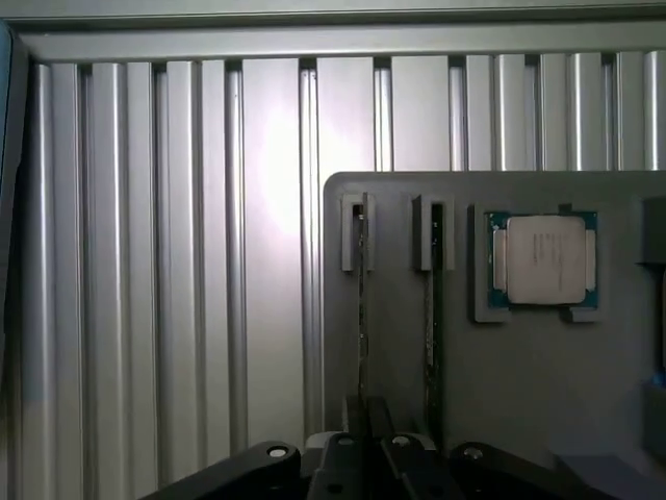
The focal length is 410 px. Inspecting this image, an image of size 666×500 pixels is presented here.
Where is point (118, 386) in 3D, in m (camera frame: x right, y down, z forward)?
(-0.115, 0.071, 0.218)

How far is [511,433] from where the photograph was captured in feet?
0.68

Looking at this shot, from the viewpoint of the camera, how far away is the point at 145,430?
0.713 ft

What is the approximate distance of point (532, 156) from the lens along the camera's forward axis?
0.21 meters

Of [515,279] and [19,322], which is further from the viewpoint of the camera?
[19,322]

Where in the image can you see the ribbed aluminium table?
[155, 261]

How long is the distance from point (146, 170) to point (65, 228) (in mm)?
54

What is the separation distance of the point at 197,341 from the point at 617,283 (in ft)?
0.72

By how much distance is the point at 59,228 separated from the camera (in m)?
0.22

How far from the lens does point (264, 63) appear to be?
0.22 metres

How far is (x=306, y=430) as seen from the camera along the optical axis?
217 millimetres

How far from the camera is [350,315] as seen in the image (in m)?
0.21

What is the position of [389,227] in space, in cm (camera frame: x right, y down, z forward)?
(2.9, -1.4, 20.8)

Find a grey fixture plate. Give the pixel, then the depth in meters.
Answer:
(415, 375), 0.207 meters

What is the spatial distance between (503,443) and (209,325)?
0.536 ft

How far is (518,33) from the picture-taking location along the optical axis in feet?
0.71

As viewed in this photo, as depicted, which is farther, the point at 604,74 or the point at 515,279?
the point at 604,74

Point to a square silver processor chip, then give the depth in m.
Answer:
(543, 259), 0.193 m

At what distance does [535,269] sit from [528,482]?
0.413ft
